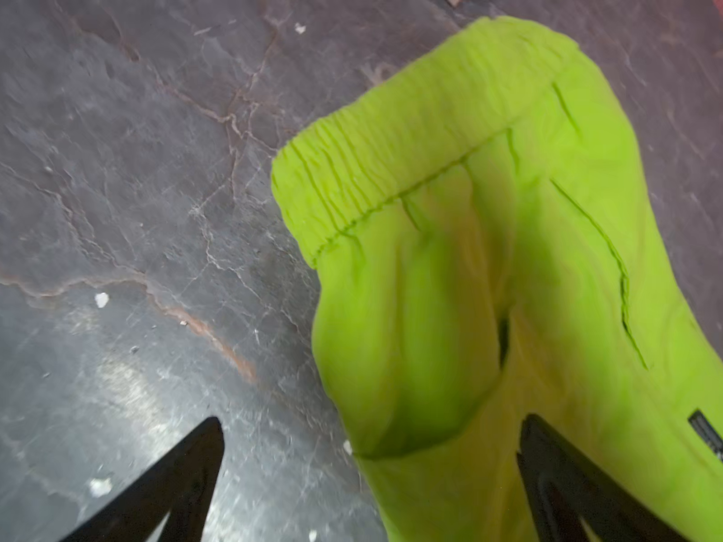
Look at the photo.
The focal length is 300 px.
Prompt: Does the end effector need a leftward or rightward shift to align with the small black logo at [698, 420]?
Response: Hmm, right.

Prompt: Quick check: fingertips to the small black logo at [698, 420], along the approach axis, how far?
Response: 76 mm along the approach axis.

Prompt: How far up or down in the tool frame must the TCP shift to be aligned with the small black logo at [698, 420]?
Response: Move 96 mm down.

